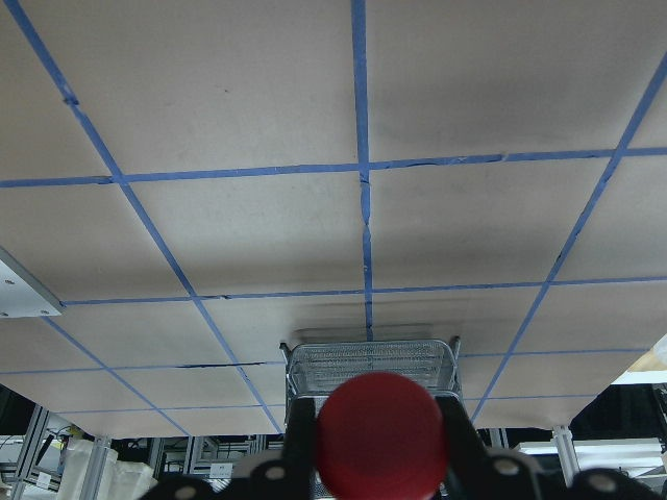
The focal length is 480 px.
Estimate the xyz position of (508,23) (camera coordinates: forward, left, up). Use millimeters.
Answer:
(343, -121, 161)

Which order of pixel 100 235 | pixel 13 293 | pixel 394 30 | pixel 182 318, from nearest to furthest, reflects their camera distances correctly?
pixel 394 30
pixel 100 235
pixel 13 293
pixel 182 318

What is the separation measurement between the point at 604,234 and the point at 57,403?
1088mm

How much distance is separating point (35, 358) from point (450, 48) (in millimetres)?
848

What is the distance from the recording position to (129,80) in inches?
15.02

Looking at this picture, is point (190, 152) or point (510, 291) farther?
point (510, 291)

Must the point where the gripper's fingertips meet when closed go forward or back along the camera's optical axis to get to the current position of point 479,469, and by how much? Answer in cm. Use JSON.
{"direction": "back", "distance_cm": 5.0}

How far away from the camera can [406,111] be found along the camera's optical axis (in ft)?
1.336

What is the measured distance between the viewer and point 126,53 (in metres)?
0.362

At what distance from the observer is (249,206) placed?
1.665ft

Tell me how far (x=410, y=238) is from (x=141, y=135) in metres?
0.300

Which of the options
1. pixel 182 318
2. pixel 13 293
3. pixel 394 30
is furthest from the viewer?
pixel 182 318

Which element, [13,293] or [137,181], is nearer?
[137,181]

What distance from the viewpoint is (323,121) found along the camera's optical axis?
41.6 centimetres

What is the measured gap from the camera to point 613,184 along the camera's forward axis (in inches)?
18.93

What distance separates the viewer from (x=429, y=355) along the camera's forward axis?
2.580 ft

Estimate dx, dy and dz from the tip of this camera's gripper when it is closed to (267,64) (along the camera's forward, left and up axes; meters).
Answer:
(0.209, 0.066, 0.201)

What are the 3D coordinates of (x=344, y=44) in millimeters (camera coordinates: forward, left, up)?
(356, -5, 152)

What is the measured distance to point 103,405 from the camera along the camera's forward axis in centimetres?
104.3

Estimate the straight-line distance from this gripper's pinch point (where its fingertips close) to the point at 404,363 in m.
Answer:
0.663

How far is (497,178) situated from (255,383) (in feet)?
2.150

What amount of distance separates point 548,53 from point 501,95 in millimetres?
45

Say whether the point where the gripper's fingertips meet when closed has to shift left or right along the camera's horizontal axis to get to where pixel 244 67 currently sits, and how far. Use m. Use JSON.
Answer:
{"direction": "left", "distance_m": 0.084}

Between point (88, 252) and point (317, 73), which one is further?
point (88, 252)

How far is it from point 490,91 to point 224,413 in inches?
37.39

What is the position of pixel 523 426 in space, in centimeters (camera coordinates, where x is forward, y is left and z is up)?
(120.0, -46.2, -44.2)

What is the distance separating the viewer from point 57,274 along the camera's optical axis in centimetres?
61.4
